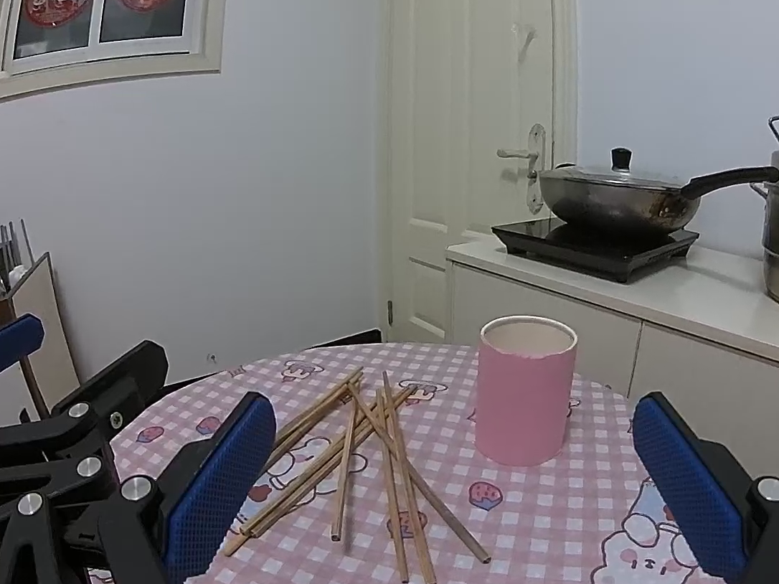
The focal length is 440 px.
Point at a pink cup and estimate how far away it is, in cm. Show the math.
Pixel: (528, 437)
Opposite edges: (477, 387), (570, 395)
Size in the image = √((570 - 477)² + (395 - 387)²) = 93 px
Real size ≈ 7.5 cm
Distance from the camera = focal length × real size / size in the image = 440 × 7.5 / 93 = 35.5 cm
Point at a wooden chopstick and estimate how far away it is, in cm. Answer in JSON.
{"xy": [392, 417], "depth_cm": 40.4}
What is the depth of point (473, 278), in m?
0.765
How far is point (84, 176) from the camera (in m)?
1.098
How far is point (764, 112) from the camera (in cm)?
71.5
